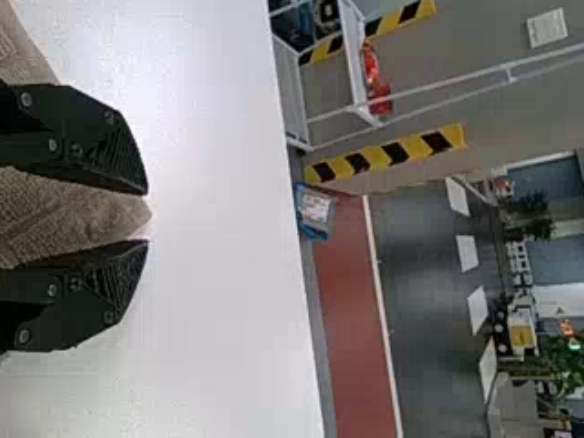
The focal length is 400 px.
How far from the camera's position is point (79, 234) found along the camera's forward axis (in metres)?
0.190

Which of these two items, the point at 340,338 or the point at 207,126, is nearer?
the point at 207,126

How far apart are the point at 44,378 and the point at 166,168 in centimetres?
13.1

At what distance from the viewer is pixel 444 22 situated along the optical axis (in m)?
1.764

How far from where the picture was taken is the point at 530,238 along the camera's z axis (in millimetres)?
12457

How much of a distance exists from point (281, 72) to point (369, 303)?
5.189ft

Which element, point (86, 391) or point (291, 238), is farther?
point (291, 238)

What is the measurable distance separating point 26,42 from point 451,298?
17.174ft

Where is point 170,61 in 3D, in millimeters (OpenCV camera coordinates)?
(-82, -107, 265)

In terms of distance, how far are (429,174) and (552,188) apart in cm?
1217.7

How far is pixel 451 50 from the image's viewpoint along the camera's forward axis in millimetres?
1745

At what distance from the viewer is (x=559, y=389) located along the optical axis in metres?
7.047

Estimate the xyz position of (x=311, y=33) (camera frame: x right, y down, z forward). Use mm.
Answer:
(102, -999, 2121)

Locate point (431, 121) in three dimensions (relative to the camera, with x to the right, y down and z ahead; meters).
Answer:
(0.621, -0.436, 1.774)

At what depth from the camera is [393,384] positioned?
2.749 m

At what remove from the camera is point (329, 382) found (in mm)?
2017

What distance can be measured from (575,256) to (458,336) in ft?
31.288

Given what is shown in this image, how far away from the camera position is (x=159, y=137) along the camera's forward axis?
0.245 meters

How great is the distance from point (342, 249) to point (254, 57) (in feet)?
7.067

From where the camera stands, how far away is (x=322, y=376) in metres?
1.974

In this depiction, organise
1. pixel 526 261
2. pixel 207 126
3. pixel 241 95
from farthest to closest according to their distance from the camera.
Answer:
pixel 526 261
pixel 241 95
pixel 207 126

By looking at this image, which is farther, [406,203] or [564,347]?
[564,347]

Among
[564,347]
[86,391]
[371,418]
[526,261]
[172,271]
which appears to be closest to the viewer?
[86,391]
